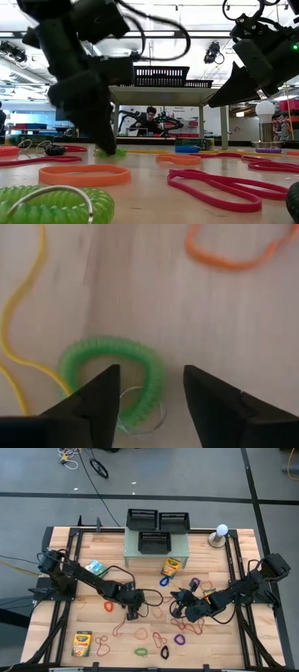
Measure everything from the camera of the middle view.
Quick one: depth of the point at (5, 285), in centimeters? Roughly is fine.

11 cm

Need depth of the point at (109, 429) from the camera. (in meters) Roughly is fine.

0.08 m

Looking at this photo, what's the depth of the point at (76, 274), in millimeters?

116 mm

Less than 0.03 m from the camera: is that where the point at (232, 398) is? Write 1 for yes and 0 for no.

0

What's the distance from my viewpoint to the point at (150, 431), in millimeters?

106 mm

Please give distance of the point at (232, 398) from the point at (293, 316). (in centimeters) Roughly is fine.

8 cm

